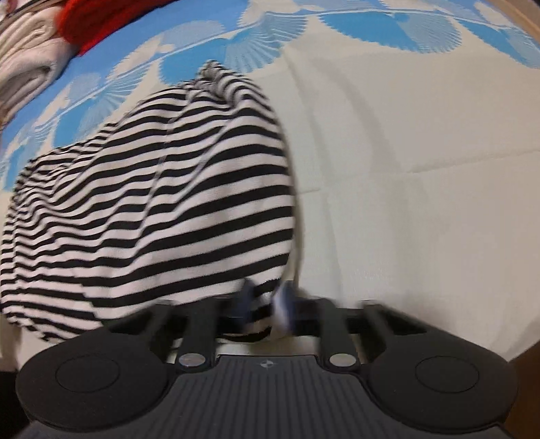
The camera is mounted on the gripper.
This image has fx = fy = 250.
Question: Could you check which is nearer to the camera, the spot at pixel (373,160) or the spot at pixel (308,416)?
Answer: the spot at pixel (308,416)

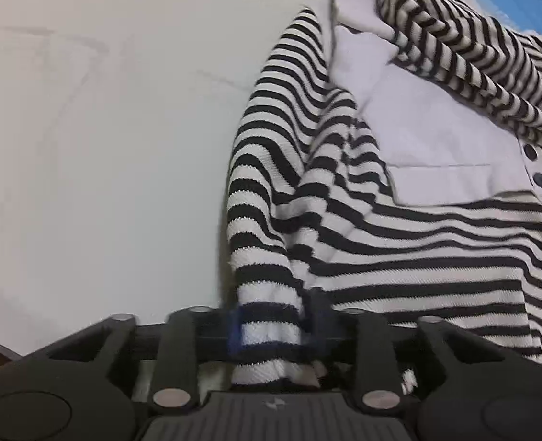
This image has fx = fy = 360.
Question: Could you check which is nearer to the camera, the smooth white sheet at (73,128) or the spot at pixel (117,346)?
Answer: the spot at pixel (117,346)

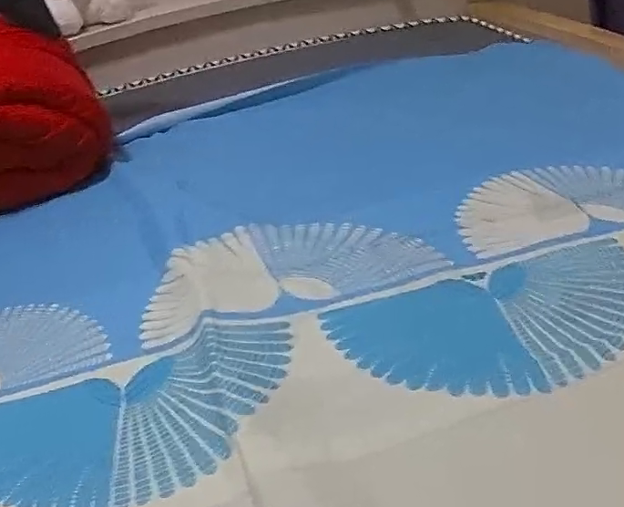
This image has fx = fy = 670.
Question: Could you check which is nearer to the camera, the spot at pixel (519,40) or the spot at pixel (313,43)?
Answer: the spot at pixel (519,40)

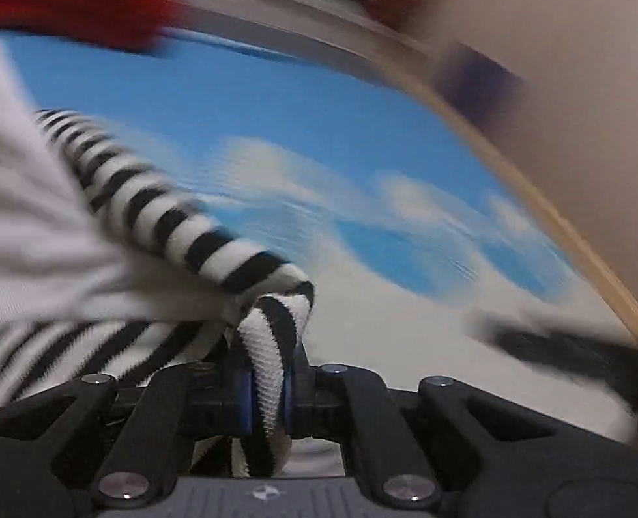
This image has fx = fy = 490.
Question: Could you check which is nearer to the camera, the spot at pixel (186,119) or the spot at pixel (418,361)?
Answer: the spot at pixel (418,361)

